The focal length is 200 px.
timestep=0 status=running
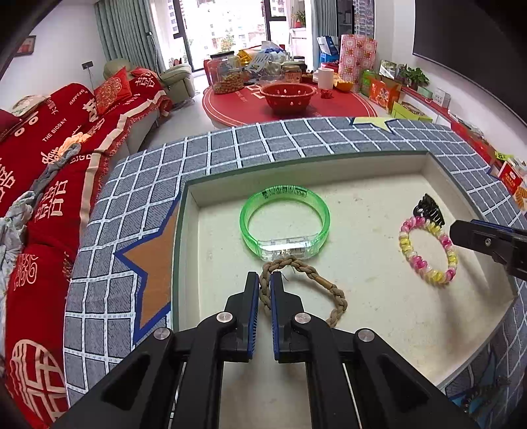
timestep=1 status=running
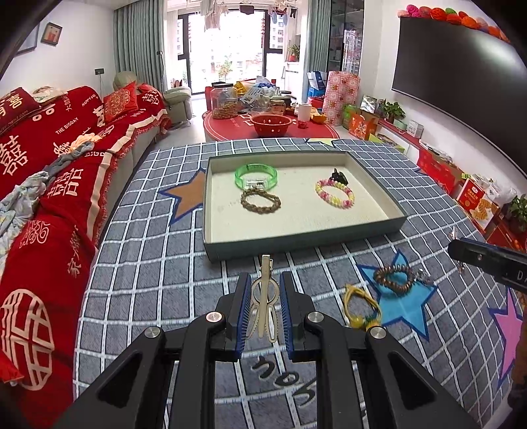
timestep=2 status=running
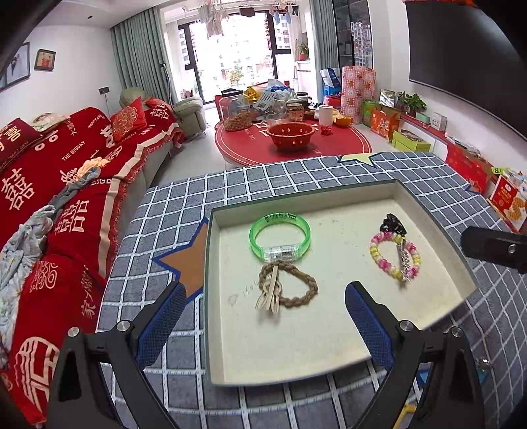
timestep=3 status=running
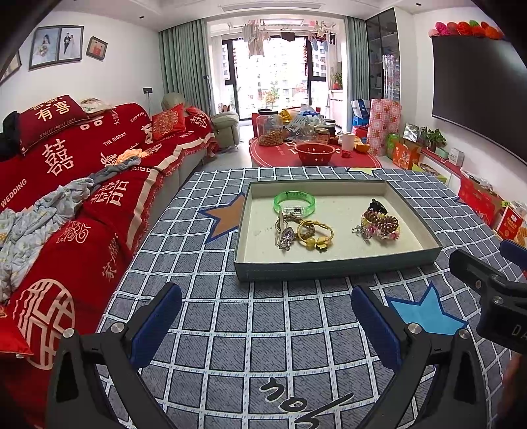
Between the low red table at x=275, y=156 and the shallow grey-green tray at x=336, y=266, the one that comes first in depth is the shallow grey-green tray.
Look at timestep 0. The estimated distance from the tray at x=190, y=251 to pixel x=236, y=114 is 60.9 cm.
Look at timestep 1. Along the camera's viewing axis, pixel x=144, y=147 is 143.9 cm out.
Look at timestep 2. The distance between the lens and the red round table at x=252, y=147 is 77.5 cm.
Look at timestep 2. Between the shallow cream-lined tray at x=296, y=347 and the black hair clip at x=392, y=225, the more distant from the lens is the black hair clip.
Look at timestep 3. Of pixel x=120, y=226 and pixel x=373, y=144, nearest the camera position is pixel x=120, y=226.
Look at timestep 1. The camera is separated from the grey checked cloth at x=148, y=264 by 22.8 cm.
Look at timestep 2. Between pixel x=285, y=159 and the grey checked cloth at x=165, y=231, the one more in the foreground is the grey checked cloth at x=165, y=231.
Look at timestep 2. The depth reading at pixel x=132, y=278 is 23.5 cm.
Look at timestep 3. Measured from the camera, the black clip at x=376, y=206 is 32.7 cm away.
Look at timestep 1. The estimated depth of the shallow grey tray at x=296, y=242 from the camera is 23.8 cm.
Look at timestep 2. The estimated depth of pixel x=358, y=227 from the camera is 25.2 cm.
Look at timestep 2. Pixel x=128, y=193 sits 91.5 cm from the camera.
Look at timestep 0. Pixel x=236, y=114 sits 61.4 cm from the camera.
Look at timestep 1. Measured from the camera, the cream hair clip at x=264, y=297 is 12.1 cm away.
